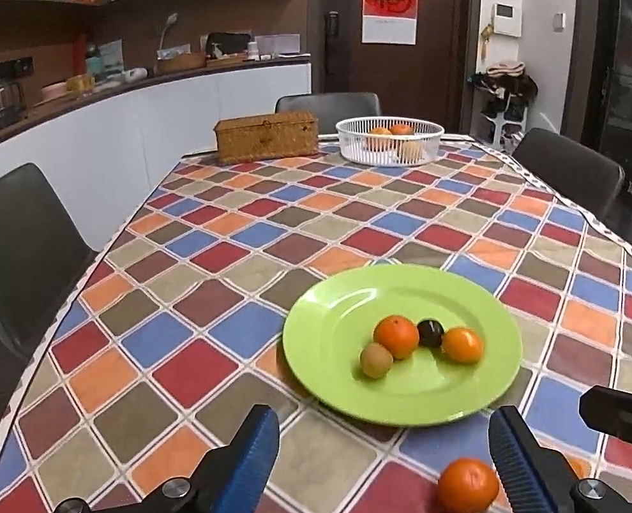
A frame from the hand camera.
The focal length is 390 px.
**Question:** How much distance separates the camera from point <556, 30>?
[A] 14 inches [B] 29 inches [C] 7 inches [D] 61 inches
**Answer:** [D]

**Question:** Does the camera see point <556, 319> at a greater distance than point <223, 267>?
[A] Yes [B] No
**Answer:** [B]

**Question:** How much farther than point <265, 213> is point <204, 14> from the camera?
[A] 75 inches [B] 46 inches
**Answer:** [B]

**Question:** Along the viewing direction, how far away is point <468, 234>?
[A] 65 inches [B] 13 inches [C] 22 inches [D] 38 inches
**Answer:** [C]

